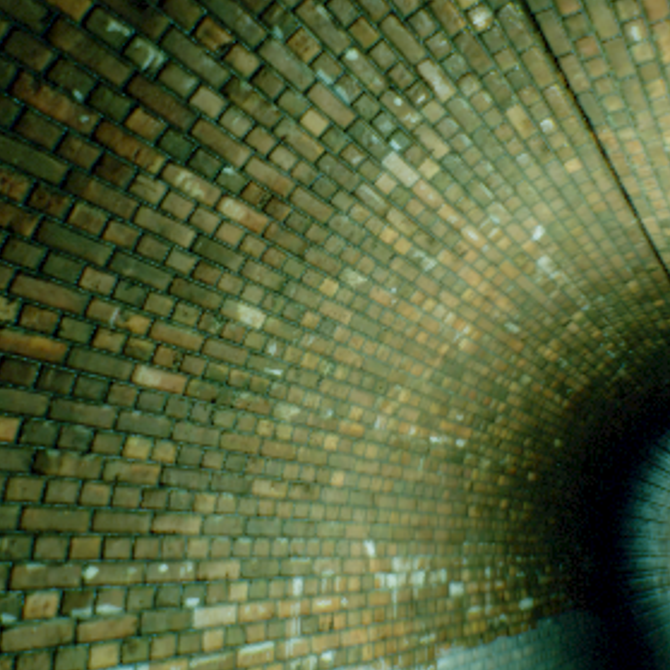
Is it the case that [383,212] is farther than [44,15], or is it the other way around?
[383,212]

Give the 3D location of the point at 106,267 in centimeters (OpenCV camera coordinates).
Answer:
(-81, -25, 271)

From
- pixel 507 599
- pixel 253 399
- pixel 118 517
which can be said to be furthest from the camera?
pixel 507 599

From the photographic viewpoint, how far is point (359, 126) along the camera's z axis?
3.13 m

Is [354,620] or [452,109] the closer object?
[452,109]

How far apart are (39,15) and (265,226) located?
130 cm

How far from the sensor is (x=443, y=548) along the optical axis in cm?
562

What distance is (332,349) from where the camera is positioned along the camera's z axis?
3.99m

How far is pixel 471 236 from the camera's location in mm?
4249

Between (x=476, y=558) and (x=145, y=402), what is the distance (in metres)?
3.91

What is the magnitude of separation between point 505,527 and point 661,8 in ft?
16.2

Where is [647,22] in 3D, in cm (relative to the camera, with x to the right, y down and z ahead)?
(119, -120, 284)

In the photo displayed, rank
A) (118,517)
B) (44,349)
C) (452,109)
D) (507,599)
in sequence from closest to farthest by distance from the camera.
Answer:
(44,349) < (118,517) < (452,109) < (507,599)

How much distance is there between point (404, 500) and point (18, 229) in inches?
132

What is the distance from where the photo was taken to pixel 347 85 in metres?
2.92

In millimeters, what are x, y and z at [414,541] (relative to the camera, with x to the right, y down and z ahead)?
(527, 1348, 5221)

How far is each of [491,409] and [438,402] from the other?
92cm

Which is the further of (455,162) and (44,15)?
(455,162)

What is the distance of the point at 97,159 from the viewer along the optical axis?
2481mm

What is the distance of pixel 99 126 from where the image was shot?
2.42 metres

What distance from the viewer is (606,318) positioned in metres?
6.26

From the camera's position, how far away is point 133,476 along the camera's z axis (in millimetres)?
3054

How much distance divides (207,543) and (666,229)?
3327 millimetres
